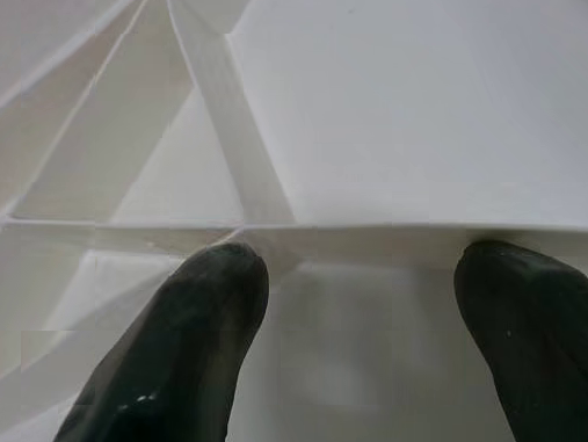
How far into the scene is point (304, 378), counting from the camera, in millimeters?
Approximately 119 millimeters.
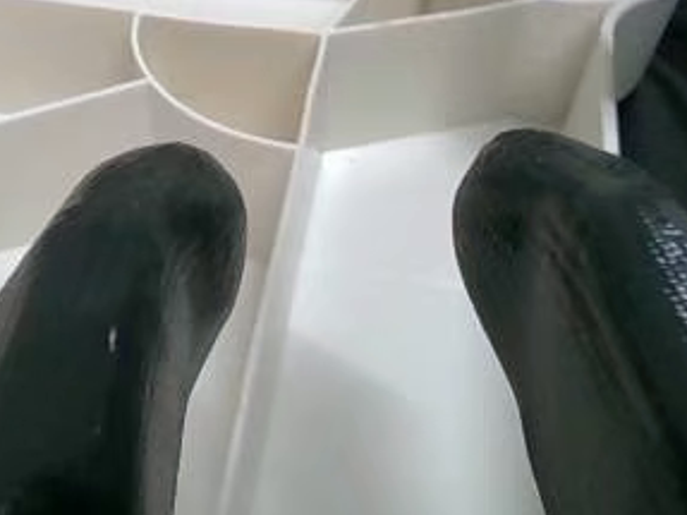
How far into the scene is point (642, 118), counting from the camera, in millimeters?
Approximately 230 millimeters.
